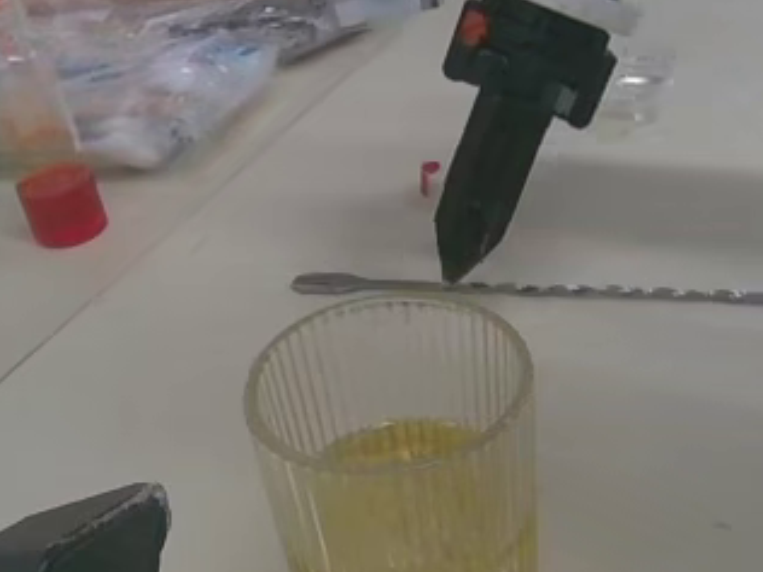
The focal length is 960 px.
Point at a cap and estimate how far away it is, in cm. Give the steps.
Position in the image: (61, 203)
Edges: (50, 166), (76, 244)
Size in the image = √((76 - 50)² + (244 - 166)²) = 82 px
Real size ≈ 3.7 cm
Distance = focal length · real size / size in the image = 960 · 3.7 / 82 = 43.3 cm
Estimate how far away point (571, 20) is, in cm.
32.7
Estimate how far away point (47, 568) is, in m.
0.072
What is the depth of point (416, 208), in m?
0.452
